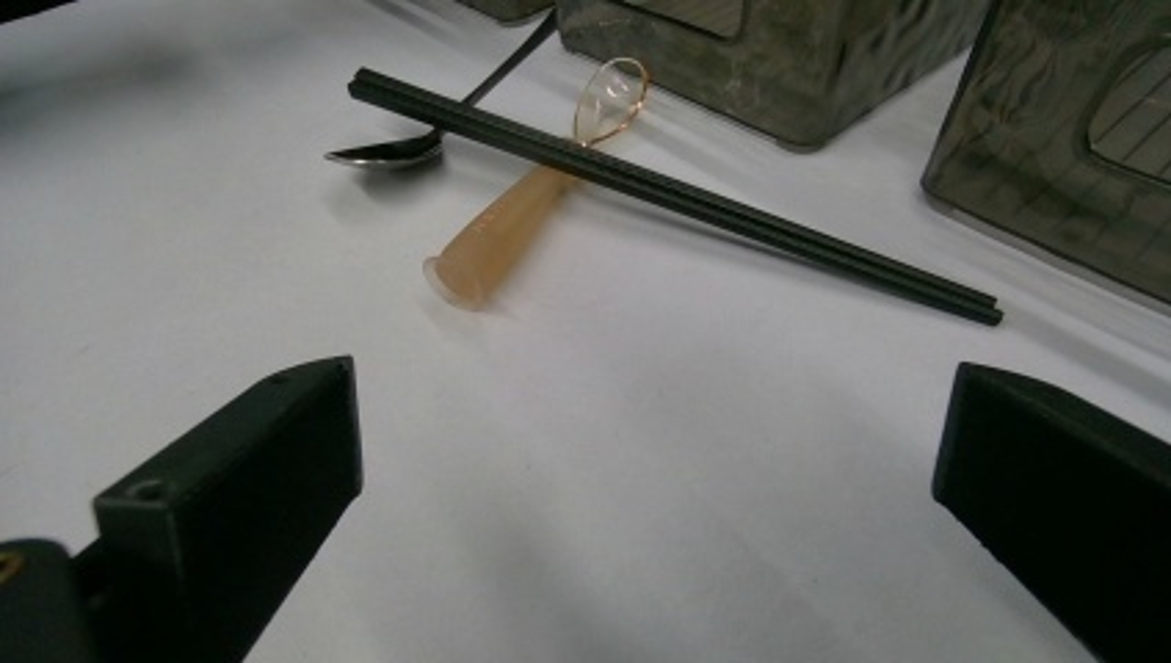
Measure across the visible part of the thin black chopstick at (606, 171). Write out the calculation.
Physical size ~ 23.3 cm
Endpoints: (354, 80), (1001, 315)
Apparent size = sqrt((1001 - 354)**2 + (315 - 80)**2) = 688 px
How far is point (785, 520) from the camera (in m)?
0.133
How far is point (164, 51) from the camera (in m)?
0.352
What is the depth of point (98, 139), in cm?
28.9
